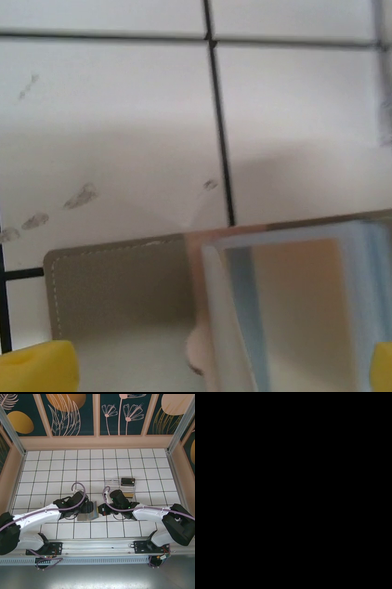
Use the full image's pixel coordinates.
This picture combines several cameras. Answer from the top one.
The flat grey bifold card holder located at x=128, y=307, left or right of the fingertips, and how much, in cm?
4.0 cm to the left
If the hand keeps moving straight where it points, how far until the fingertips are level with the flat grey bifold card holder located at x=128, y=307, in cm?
5.7 cm
